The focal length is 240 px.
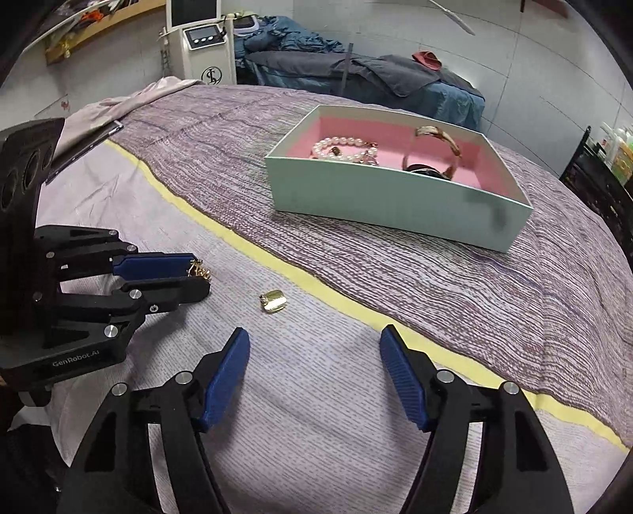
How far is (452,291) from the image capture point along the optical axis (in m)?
0.138

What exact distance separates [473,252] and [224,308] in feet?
0.594

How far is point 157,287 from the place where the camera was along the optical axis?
11.3cm

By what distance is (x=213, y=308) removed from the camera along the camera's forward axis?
0.135 m

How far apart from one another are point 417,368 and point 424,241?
11.2 centimetres

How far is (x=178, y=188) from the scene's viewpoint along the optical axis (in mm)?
221

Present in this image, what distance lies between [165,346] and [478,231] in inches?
8.75

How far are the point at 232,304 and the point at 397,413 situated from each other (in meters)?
0.109

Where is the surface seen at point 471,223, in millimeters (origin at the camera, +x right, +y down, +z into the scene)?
(111, -31, 146)

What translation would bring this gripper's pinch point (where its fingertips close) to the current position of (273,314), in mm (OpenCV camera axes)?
(-25, -9, 4)

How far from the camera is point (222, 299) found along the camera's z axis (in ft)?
0.458

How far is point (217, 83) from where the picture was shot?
1066mm

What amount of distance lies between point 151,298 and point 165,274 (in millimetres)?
37

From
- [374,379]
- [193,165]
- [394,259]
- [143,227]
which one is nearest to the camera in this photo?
[374,379]

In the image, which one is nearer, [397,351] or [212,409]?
[212,409]

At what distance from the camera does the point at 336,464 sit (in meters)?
0.079

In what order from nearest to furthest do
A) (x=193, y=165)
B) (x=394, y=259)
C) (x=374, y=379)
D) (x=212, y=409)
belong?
(x=212, y=409) < (x=374, y=379) < (x=394, y=259) < (x=193, y=165)

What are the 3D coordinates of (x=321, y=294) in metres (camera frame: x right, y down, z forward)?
(0.003, 0.017, 0.142)

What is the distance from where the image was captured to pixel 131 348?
0.370ft

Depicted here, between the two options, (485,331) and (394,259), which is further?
(394,259)

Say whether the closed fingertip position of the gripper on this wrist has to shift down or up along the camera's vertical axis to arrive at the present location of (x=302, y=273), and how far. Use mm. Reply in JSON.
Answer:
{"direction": "up", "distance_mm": 32}

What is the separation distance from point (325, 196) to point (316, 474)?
0.549 feet

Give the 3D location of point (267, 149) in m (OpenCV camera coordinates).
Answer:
(-0.059, -0.141, 0.266)

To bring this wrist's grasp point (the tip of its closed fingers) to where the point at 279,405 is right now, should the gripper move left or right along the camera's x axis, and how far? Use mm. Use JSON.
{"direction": "left", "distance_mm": 18}

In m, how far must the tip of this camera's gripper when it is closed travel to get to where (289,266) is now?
0.049

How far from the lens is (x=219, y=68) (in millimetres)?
996

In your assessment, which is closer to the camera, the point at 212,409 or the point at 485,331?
the point at 212,409
